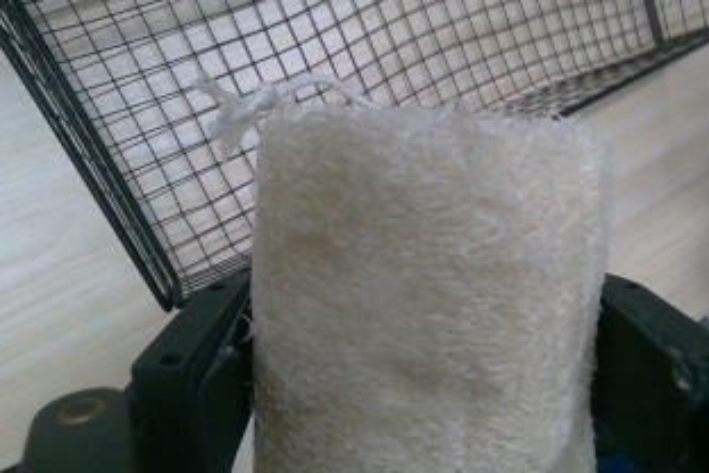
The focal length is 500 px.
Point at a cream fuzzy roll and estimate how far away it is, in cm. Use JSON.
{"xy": [432, 228], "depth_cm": 6.7}
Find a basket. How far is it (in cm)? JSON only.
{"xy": [528, 57], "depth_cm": 30.6}
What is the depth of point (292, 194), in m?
0.071
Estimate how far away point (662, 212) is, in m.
0.367
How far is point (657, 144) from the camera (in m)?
0.358
